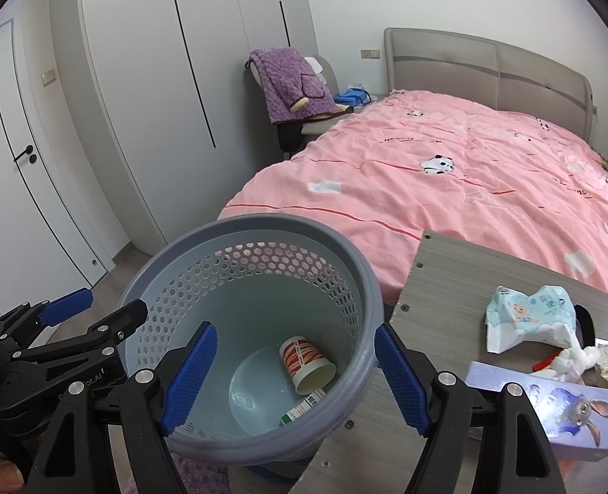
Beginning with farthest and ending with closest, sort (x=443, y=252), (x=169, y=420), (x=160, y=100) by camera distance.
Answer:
(x=160, y=100)
(x=443, y=252)
(x=169, y=420)

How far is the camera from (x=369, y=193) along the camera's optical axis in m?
0.48

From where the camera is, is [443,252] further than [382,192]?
No

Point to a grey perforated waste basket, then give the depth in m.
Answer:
(363,280), 0.209 m

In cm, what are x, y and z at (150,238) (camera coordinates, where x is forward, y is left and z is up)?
(123.3, 83.7, 5.6)

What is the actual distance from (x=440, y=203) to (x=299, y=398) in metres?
0.44

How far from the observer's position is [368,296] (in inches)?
7.70

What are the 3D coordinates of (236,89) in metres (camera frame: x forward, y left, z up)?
(1.310, 0.396, 0.955)

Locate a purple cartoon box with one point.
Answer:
[560, 406]

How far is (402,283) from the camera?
362 mm

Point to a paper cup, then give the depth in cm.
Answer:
(306, 362), 35.4 cm

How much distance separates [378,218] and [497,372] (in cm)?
35.0

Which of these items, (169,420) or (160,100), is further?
(160,100)

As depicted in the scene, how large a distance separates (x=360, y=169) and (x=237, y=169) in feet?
3.65

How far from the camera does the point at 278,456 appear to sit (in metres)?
0.12

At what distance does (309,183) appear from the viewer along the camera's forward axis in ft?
1.79

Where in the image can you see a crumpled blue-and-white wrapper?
[526, 320]

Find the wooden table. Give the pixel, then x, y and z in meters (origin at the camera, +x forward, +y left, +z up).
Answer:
(455, 280), at (0.225, -0.152, -0.031)

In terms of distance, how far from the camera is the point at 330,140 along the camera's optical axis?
2.680 ft

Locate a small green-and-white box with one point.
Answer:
(302,407)

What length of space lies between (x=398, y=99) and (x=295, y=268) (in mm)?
1635

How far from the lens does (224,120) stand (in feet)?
4.31

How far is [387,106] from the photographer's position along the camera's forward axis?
1.26 m
